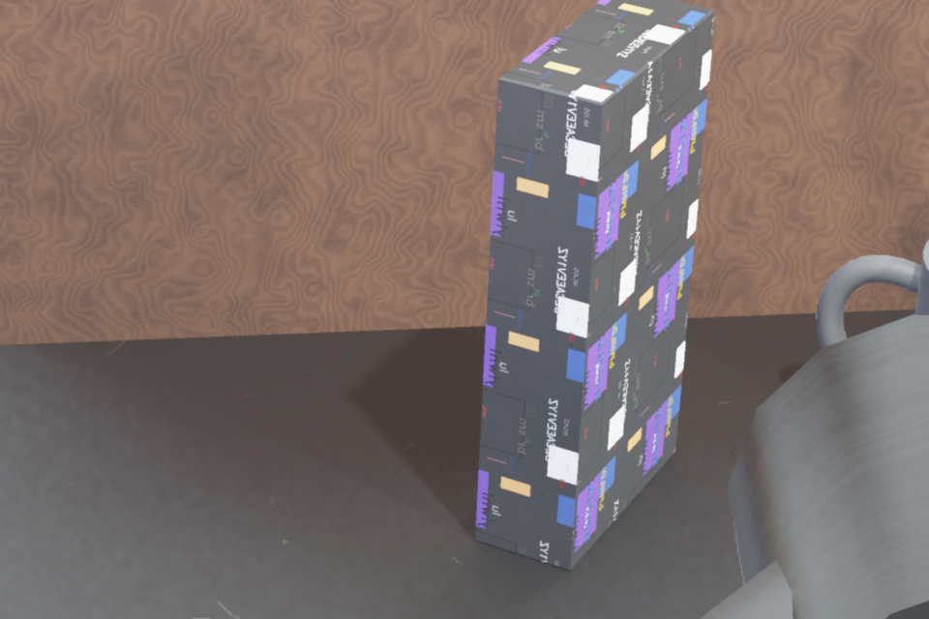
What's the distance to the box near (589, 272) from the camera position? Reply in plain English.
Estimated at 88.7 cm.
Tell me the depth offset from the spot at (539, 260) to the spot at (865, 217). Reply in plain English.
It's 31.0 cm farther away.
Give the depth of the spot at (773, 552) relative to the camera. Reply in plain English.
About 59.7 cm from the camera.
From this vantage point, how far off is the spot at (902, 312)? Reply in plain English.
Roughly 111.4 cm.
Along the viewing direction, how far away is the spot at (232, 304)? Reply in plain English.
I'd estimate 117.8 cm.
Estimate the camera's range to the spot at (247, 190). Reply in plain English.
Estimated at 115.3 cm.
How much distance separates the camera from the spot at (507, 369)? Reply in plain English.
91.9 cm from the camera.
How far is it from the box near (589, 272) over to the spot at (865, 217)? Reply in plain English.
Close to 34.5 cm.
